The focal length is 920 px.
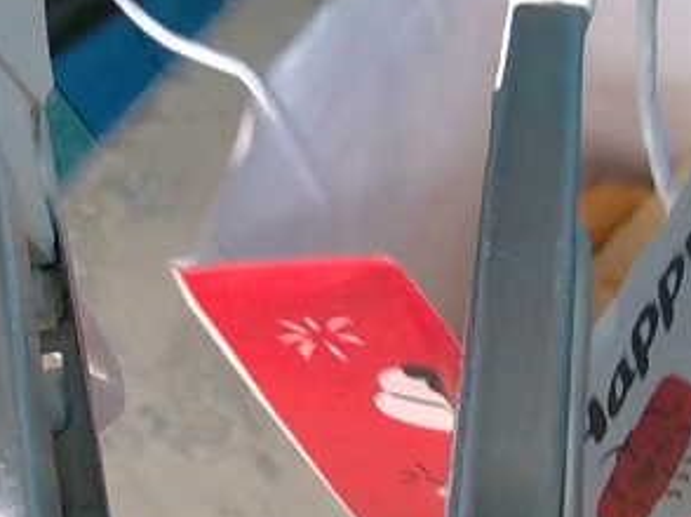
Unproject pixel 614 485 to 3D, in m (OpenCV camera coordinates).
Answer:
(0.062, 0.053, 0.219)

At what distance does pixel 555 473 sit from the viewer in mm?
72

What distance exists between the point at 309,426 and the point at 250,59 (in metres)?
0.442

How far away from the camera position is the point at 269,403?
27.0 centimetres

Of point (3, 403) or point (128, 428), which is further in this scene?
point (128, 428)

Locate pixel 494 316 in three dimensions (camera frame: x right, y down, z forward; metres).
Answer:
(0.012, 0.005, 0.075)

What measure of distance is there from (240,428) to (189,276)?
0.297 meters

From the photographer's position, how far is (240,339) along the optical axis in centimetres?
23.9

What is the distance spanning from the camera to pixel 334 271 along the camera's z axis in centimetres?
20.7

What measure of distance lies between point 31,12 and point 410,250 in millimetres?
244

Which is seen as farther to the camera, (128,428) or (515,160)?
(128,428)

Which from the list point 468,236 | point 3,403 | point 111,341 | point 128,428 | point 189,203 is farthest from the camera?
point 189,203

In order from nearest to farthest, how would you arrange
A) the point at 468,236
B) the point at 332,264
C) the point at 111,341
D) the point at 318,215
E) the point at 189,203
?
1. the point at 332,264
2. the point at 318,215
3. the point at 468,236
4. the point at 111,341
5. the point at 189,203

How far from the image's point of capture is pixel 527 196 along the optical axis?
0.077 metres

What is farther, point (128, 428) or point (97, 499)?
point (128, 428)

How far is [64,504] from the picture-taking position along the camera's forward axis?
0.082 meters

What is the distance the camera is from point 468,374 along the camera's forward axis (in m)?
0.074

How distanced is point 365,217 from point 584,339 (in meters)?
0.223

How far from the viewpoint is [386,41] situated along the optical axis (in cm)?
28.5

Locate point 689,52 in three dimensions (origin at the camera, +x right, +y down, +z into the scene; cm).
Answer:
(12.5, -7.5, 35.0)

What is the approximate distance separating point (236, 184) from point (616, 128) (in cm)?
22.8

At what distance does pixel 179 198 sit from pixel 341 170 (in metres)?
0.353

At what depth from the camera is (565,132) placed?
7.9 centimetres
